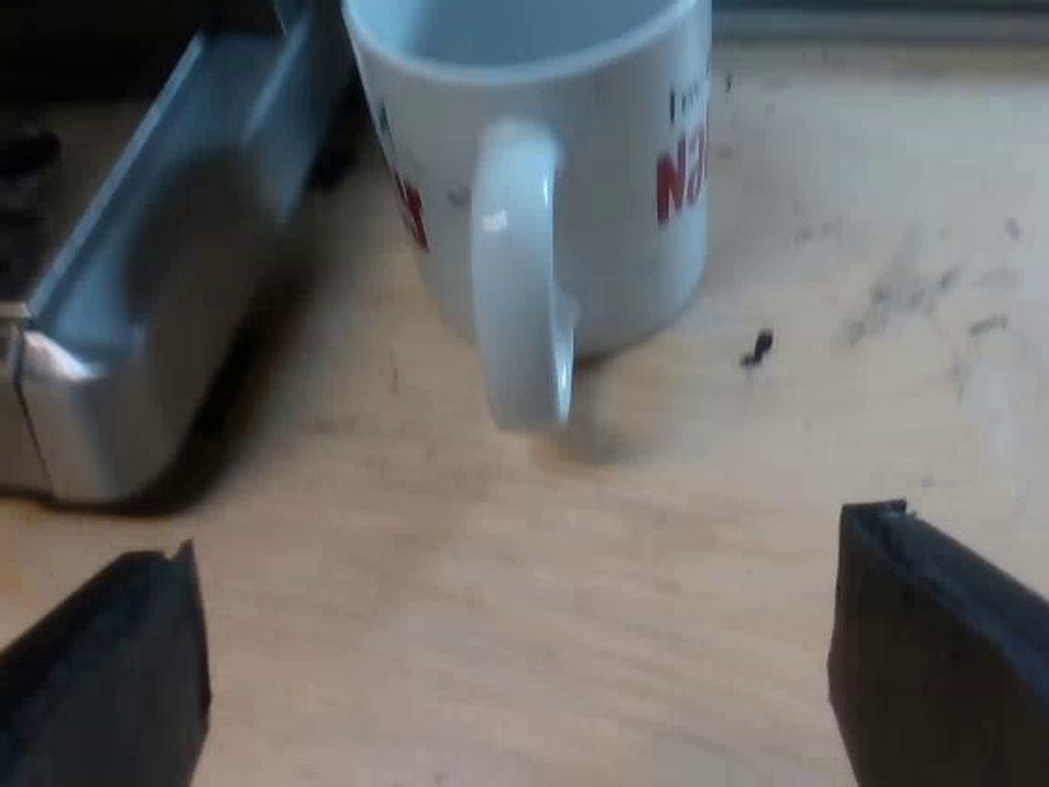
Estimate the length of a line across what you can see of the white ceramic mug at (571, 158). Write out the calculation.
Real size: about 7.7 cm
Endpoints: (386, 158), (707, 158)
Size in the image = 707 - 386 = 321 px
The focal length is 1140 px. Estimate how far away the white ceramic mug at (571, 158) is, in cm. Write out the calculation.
Depth = focal length * real size / size in the image = 1140 * 7.7 / 321 = 27.3 cm
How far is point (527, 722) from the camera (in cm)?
24.0
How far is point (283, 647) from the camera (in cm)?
25.9
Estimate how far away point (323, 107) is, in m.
0.341
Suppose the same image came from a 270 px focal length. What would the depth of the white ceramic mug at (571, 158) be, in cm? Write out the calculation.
Depth = focal length * real size / size in the image = 270 * 7.7 / 321 = 6.5 cm
